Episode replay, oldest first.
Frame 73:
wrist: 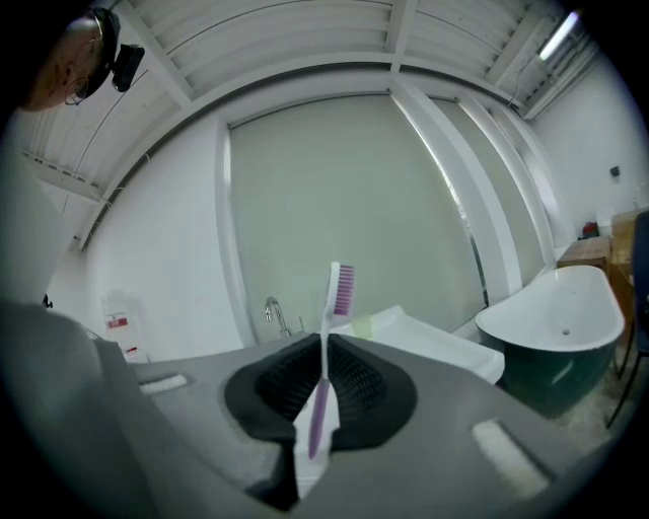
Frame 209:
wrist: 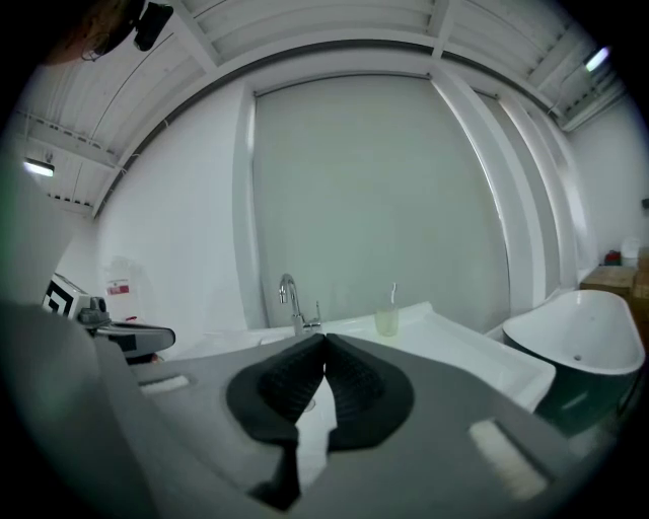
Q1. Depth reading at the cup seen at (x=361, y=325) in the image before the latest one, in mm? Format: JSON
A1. {"estimate_mm": 582}

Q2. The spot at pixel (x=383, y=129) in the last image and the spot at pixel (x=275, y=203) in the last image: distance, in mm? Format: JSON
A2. {"estimate_mm": 772}

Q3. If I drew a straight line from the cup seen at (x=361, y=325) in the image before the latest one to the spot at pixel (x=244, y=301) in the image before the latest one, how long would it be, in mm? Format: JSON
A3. {"estimate_mm": 597}

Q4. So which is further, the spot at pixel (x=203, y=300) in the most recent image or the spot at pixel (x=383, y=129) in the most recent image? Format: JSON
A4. {"estimate": "spot at pixel (x=383, y=129) in the most recent image"}

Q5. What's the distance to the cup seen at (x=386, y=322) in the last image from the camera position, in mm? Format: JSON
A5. {"estimate_mm": 495}

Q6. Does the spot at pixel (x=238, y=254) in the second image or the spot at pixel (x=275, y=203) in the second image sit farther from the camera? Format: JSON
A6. {"estimate": "spot at pixel (x=275, y=203) in the second image"}

